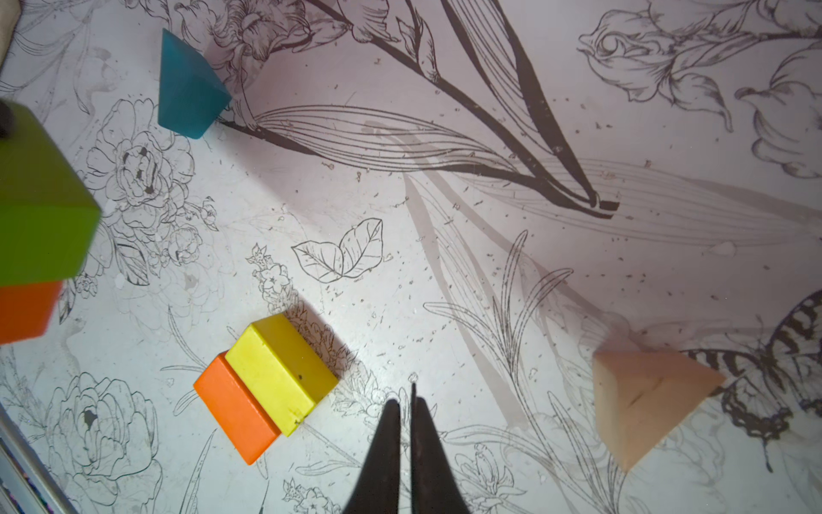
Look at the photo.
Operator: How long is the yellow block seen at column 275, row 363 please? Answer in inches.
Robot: 2.3 in
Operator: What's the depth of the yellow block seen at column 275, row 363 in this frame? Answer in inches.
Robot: 6.6 in
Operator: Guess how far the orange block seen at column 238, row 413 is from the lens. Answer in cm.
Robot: 17.6 cm
